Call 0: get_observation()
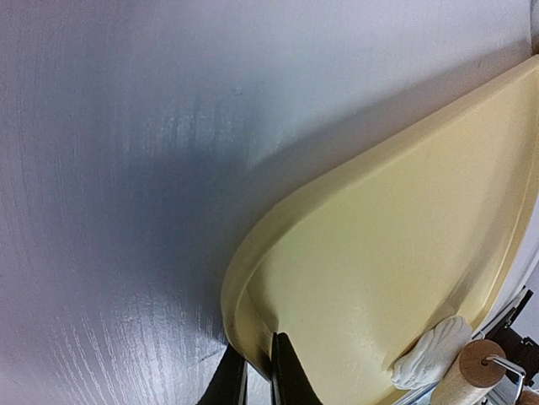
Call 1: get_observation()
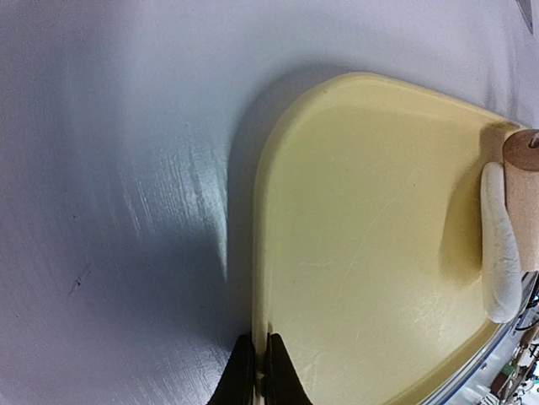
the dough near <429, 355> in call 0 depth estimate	171 millimetres
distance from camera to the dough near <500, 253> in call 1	117 millimetres
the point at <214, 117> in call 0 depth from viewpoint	61 millimetres
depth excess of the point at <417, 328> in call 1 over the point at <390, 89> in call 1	50 millimetres
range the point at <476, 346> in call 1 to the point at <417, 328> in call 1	142 millimetres
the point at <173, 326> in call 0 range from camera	81 millimetres
